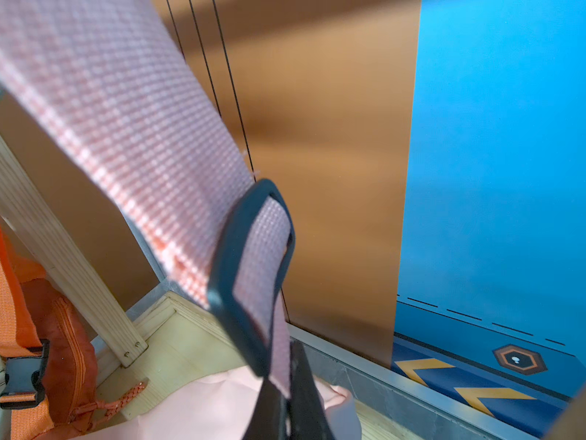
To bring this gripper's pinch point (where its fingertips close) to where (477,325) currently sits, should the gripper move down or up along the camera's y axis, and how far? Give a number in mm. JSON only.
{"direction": "down", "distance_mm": 69}

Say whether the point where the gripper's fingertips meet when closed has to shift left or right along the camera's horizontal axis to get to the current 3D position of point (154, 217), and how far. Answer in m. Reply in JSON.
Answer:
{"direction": "left", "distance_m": 0.028}

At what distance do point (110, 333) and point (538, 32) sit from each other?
25.04 inches

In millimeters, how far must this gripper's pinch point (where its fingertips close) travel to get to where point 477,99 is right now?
224

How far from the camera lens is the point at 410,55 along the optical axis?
20.1 cm

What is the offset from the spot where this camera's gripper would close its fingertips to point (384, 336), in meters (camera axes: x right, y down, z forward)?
(0.145, 0.122, 0.298)

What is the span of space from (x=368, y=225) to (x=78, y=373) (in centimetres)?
45.0

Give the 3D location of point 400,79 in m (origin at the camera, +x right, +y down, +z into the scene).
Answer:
(0.093, -0.113, 0.212)

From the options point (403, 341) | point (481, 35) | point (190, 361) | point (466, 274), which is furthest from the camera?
point (190, 361)

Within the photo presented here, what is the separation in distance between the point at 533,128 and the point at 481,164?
0.126 ft

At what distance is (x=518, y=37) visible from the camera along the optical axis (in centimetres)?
16.8

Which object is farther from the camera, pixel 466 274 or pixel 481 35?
pixel 466 274

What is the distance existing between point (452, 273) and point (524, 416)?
22.8 centimetres

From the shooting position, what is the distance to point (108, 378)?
18.04 inches

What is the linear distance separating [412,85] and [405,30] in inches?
1.54

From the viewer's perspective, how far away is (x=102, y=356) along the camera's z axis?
0.446 meters

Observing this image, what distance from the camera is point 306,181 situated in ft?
1.038

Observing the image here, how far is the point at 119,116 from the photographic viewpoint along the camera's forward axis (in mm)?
50

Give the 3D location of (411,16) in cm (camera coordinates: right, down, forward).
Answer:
(9.1, -14.6, 18.8)

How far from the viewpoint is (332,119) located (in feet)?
0.848

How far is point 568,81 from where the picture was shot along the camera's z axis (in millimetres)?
168

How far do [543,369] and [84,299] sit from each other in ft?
2.065

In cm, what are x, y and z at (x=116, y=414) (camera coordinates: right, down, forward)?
(-29.2, 29.8, 40.6)

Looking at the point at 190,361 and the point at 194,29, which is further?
the point at 190,361

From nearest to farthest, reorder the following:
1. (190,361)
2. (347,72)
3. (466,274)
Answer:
(347,72) < (466,274) < (190,361)

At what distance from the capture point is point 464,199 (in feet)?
0.776

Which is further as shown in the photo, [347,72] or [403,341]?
[403,341]
